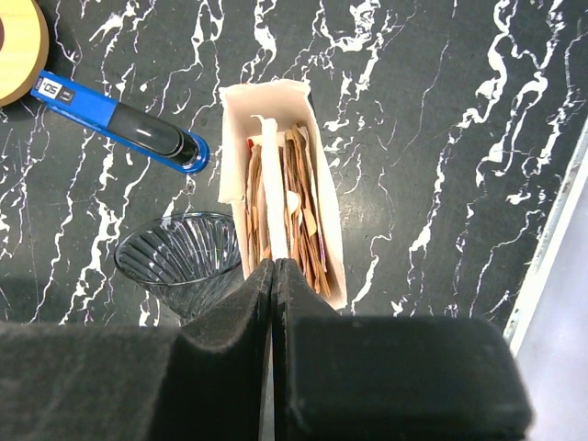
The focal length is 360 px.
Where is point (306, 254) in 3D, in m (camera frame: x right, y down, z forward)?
(0.007, 0.019, 0.230)

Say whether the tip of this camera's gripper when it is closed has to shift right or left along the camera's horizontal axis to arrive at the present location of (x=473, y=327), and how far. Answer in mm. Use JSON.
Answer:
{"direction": "right", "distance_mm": 25}

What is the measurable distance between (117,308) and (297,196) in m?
0.22

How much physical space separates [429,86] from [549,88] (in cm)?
11.8

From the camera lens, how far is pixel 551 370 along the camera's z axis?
0.34 m

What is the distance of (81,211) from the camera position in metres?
0.34

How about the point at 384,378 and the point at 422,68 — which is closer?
the point at 384,378

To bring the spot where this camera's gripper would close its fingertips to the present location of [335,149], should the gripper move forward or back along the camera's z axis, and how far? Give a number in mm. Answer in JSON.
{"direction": "forward", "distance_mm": 192}

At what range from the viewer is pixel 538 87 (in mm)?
345

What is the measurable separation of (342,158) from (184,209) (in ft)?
0.51

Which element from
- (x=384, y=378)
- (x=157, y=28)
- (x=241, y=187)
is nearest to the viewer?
(x=384, y=378)

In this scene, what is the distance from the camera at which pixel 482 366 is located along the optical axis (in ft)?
0.10

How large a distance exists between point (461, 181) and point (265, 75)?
0.697 ft

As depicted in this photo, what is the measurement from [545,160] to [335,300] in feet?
0.91

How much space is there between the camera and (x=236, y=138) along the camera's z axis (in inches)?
8.77

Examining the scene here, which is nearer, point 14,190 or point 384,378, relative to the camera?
point 384,378

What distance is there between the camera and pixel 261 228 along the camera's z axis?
220 millimetres

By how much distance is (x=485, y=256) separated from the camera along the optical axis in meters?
0.35

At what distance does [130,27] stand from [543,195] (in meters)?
0.42

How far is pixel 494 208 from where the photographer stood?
0.35 metres

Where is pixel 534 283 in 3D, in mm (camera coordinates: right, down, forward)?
(238, 59, 356)

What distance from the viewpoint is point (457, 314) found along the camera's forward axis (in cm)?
35.1

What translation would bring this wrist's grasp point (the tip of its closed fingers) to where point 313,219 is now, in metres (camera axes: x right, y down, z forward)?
(0.020, -0.020, 0.081)

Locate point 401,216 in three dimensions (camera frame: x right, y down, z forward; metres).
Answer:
(0.102, -0.007, 0.346)

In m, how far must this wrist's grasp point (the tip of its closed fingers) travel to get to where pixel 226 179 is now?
0.08

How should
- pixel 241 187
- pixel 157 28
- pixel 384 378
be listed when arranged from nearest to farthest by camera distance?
pixel 384 378 < pixel 241 187 < pixel 157 28
